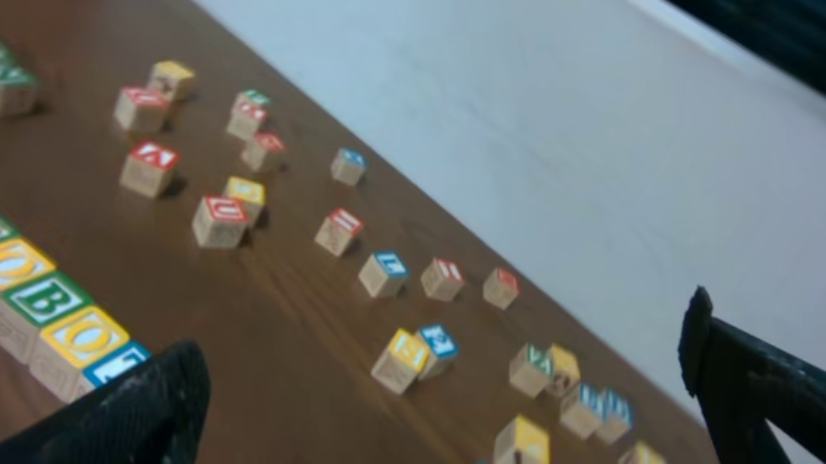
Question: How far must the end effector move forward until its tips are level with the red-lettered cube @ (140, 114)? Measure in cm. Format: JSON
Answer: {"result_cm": 35.1}

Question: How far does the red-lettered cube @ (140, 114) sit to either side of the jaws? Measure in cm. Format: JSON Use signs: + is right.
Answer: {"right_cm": -27.4}

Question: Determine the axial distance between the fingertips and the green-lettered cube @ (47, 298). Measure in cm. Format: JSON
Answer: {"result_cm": 12.8}

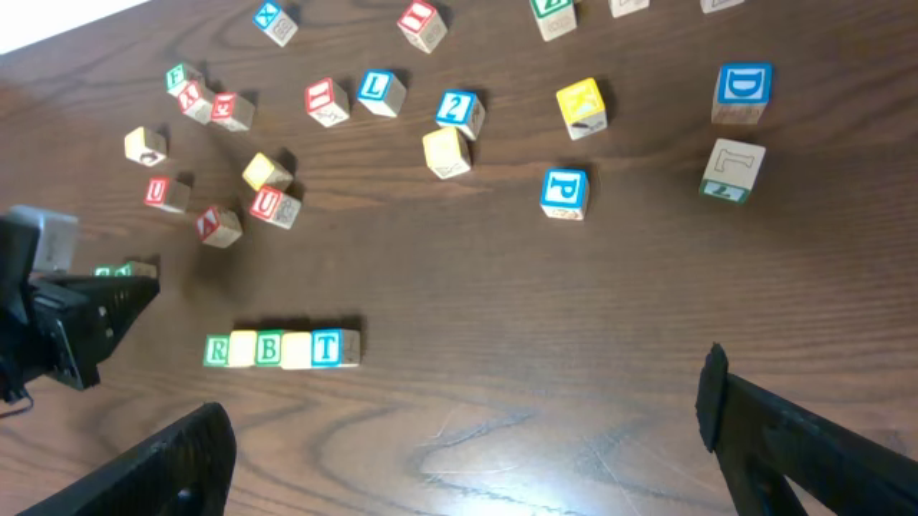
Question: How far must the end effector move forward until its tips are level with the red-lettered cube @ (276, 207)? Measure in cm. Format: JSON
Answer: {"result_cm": 34.5}

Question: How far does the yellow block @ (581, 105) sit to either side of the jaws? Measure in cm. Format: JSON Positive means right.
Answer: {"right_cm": 9.4}

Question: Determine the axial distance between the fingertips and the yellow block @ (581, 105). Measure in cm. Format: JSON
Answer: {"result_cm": 29.7}

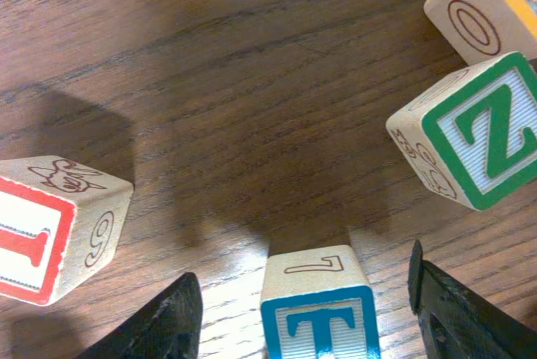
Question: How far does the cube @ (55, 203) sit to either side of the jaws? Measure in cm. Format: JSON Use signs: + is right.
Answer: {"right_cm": -5.9}

